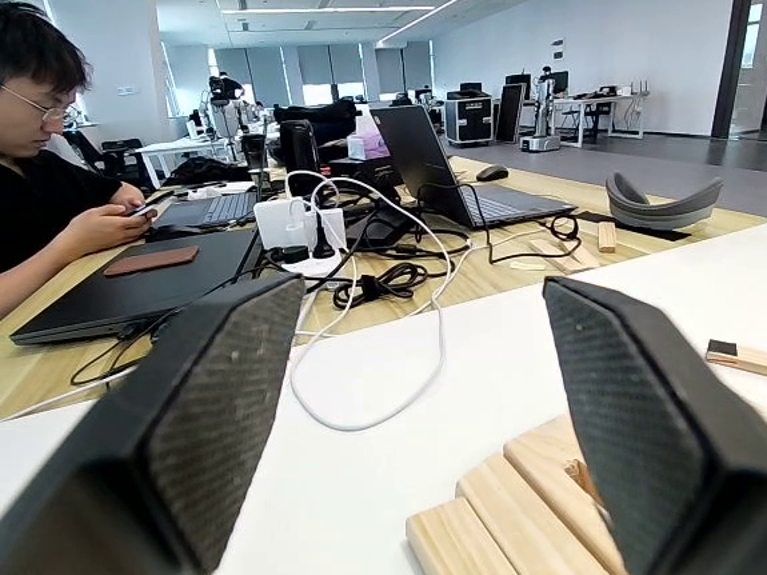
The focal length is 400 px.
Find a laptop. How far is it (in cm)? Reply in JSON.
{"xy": [104, 304], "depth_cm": 51.5}
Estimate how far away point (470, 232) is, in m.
0.758
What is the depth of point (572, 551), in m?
0.196
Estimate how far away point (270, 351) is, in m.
0.084
